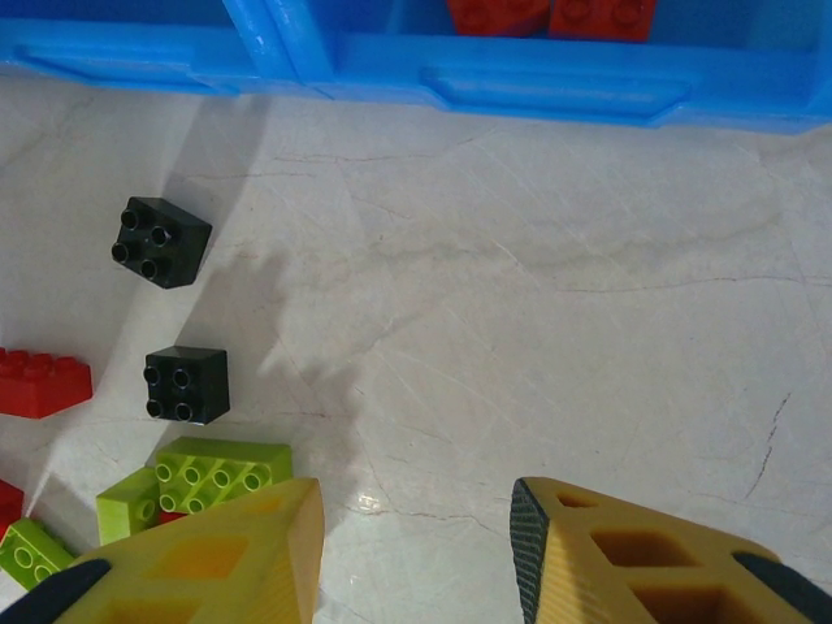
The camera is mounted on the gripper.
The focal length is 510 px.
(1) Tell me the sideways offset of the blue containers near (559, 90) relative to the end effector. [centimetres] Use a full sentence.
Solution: Taken left-right from the claw, the blue containers near (559, 90) are located 4.2 centimetres to the right.
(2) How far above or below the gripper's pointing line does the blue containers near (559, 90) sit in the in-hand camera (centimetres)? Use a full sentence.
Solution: The end-effector-frame vertical offset from the gripper line to the blue containers near (559, 90) comes out to 6.5 centimetres up.
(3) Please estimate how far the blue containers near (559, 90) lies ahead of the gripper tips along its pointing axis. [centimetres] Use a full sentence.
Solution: The remaining forward travel before the fingers are even with the blue containers near (559, 90) is 9.4 centimetres.
